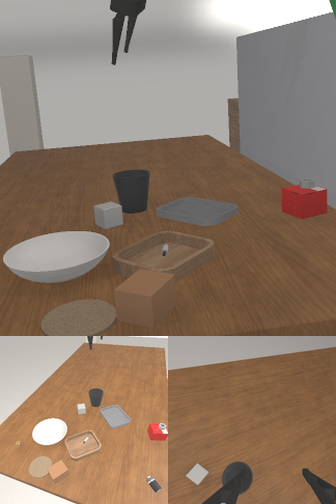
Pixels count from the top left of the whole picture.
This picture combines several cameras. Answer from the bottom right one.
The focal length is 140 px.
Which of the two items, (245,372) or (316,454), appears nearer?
(316,454)

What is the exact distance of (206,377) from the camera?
21.82 inches

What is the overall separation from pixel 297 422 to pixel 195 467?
0.414m

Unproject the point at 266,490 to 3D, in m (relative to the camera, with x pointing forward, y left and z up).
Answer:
(0.455, -0.049, -0.229)

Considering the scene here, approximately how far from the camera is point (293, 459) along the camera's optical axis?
1.697 feet

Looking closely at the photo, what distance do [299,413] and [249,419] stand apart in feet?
0.759

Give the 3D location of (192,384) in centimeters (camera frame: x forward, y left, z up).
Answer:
(52.8, 21.2, 12.7)

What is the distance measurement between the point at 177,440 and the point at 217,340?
5.217 feet

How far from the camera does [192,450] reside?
0.448m

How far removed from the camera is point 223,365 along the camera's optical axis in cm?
59.5

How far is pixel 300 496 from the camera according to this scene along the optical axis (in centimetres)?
47.4

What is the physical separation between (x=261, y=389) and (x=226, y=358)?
1.209 m

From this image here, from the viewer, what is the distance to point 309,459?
1.751 ft

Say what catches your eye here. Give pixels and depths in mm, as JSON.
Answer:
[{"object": "cup", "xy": [234, 471], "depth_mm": 450}, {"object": "cube", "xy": [197, 474], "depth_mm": 391}]

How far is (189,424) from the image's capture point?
474 millimetres

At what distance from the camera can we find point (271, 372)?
2.136ft
